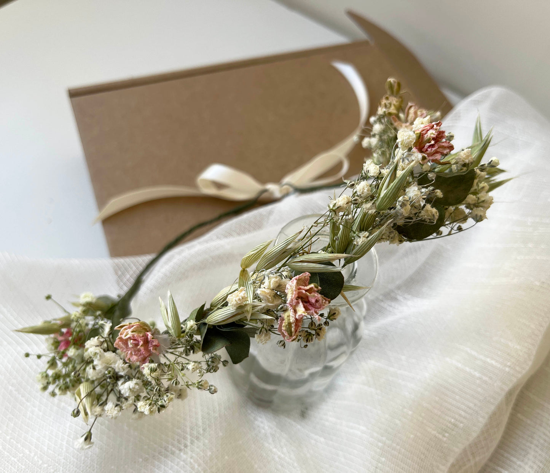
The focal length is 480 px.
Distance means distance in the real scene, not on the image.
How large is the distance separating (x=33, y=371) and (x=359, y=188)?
0.93 feet

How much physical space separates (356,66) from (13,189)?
50 cm

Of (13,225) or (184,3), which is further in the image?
(184,3)

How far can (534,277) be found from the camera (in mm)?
408

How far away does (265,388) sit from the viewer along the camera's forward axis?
1.35 feet

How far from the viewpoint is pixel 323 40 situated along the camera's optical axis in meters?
0.83

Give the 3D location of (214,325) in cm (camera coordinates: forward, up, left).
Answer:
(30, -6, 4)

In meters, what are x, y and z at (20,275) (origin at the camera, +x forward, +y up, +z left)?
(0.42, -0.03, 0.22)

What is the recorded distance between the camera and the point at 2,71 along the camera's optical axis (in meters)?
0.69

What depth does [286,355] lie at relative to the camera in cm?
37

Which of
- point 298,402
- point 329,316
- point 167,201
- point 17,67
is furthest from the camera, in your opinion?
point 17,67

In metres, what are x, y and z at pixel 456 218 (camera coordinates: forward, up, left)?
(0.32, 0.01, -0.12)

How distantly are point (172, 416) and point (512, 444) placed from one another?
299 mm

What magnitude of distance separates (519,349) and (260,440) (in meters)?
0.22

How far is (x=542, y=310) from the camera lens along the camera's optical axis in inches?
15.6

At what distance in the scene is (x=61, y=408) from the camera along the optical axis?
0.36m

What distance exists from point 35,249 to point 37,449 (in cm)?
31

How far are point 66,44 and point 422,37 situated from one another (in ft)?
1.89

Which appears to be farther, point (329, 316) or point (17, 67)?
point (17, 67)

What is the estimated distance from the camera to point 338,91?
2.28 feet

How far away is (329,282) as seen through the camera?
0.90 feet

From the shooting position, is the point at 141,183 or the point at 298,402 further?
the point at 141,183

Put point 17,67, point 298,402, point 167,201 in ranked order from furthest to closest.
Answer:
point 17,67, point 167,201, point 298,402
